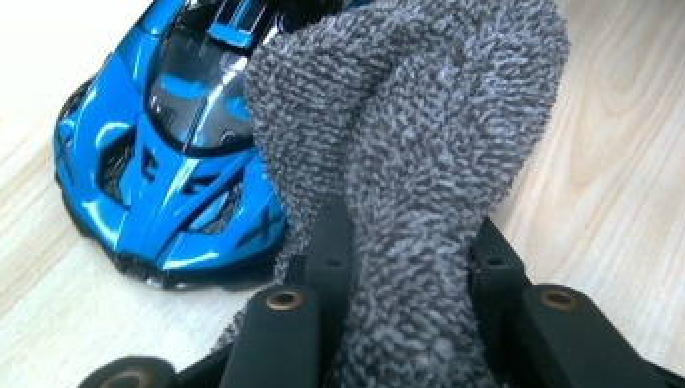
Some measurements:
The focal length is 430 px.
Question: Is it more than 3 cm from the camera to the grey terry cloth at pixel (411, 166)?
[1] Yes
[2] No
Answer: 1

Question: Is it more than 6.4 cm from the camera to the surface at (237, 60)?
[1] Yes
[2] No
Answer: 1

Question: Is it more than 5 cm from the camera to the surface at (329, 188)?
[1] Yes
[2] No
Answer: 1

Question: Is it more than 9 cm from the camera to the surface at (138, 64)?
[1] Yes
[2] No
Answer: 1

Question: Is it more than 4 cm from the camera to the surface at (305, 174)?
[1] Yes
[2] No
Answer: 1

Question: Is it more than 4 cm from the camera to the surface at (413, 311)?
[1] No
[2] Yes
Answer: 2

